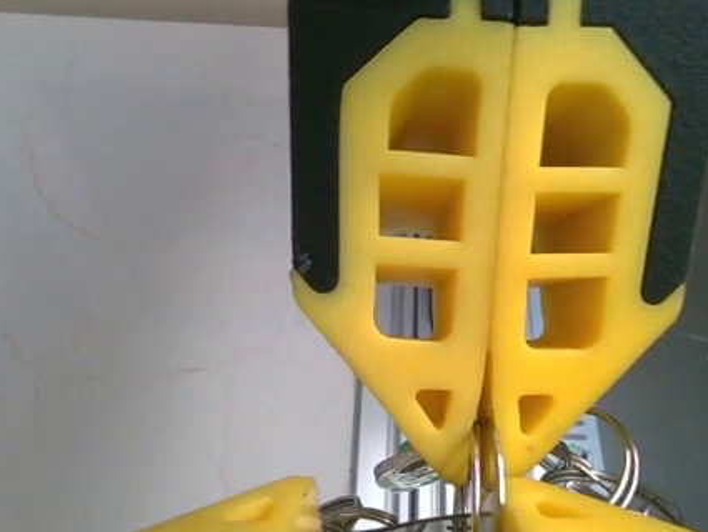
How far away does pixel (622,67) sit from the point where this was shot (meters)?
0.074 m

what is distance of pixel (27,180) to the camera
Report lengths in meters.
0.598 m

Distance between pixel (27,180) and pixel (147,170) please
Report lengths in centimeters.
10.4 cm

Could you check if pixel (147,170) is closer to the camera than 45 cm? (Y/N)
N

